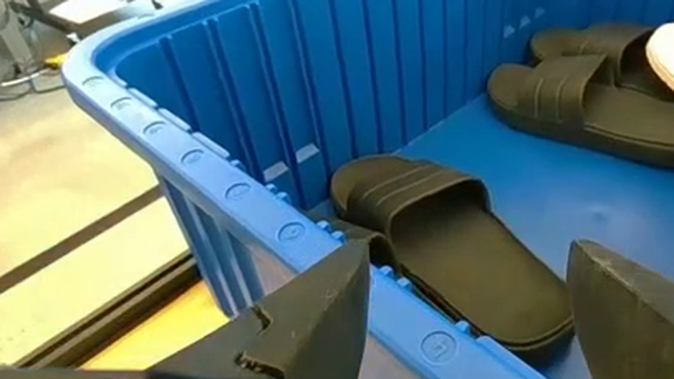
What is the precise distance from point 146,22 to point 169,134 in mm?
124

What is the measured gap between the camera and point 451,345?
0.459 feet

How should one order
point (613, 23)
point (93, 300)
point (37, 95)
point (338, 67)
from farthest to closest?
point (37, 95)
point (93, 300)
point (613, 23)
point (338, 67)

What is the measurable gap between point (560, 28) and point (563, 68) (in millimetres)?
114

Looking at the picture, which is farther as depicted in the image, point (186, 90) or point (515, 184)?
point (515, 184)

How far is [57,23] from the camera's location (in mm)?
3077

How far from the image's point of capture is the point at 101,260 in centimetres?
175.3

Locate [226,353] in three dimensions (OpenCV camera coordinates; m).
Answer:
(-0.013, 0.019, 0.065)

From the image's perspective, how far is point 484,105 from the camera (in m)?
0.57

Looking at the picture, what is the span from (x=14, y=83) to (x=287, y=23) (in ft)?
9.11

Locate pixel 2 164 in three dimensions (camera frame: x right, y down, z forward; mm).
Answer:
(-1289, -99, 2252)

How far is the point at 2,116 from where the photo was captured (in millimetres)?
2548

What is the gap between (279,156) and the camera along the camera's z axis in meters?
0.43

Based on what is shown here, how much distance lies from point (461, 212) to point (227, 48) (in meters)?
0.21

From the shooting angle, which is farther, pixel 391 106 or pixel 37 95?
pixel 37 95

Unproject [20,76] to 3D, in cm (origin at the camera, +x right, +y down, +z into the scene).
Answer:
(-154.3, -55.7, 283.0)

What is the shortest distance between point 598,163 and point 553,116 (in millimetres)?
60

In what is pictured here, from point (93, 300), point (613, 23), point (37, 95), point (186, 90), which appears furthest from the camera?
point (37, 95)

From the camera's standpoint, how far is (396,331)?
147 mm

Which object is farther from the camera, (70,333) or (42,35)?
(42,35)

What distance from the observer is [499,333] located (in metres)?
0.33

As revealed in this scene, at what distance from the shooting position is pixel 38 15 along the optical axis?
3088 millimetres

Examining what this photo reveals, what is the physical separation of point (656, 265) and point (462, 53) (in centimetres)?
27.5
